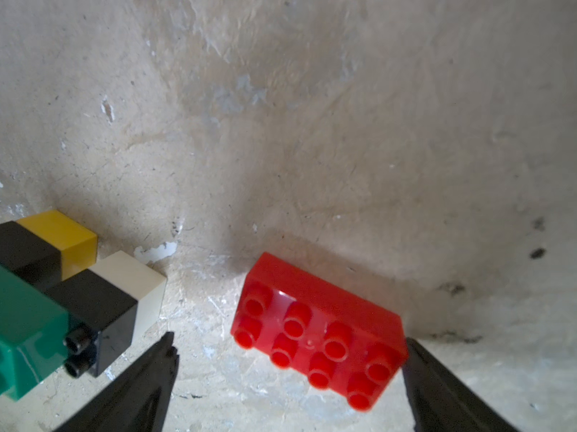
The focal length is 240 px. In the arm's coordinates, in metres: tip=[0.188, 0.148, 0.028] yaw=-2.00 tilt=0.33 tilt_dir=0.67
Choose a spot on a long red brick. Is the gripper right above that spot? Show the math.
Long red brick: pixel (317, 331)
Where the gripper would land: (285, 352)
Gap right in the picture: about 0.012 m
Gap up in the picture: about 0.011 m
Picture right, in the arm's axes = (cos(yaw), sin(yaw)) = (cos(-2.00), sin(-2.00)) = (-0.416, -0.909)
Picture up, in the arm's axes = (-sin(yaw), cos(yaw)) = (0.909, -0.416)
Move = gap right * picture right + gap up * picture up = 0.012 * (-0.416, -0.909) + 0.011 * (0.909, -0.416) = (0.005, -0.015) m
Goal = tip + move = (0.188, 0.148) + (0.005, -0.015) = (0.193, 0.133) m
Distance to move = sqrt(0.005^2 + (-0.015)^2) = 0.016 m
Lined up (within 0.02 m)? 0.016 < 0.02, so yes
